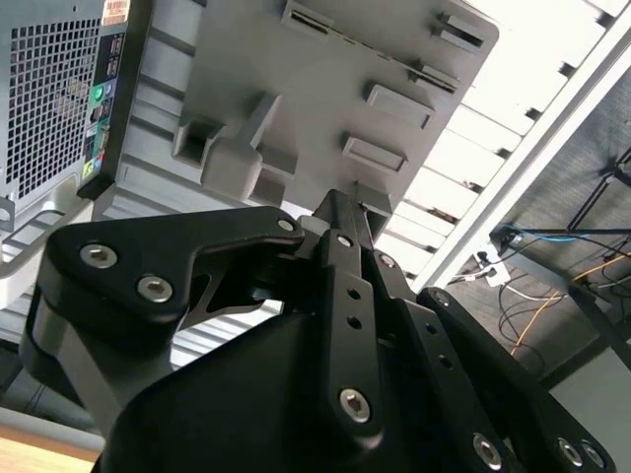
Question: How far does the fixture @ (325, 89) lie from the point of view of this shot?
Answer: 325 millimeters

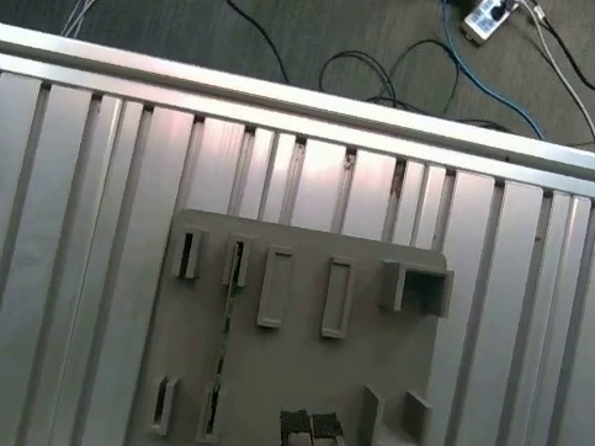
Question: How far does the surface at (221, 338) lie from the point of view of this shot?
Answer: 351 millimeters

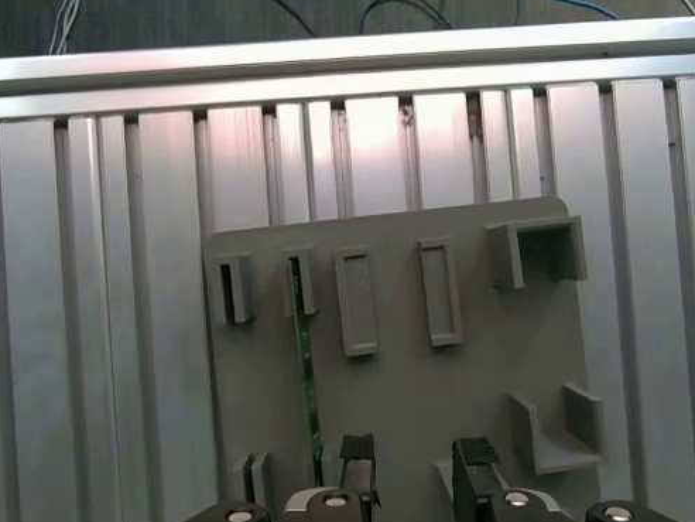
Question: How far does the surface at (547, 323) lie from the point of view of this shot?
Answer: 312 millimeters

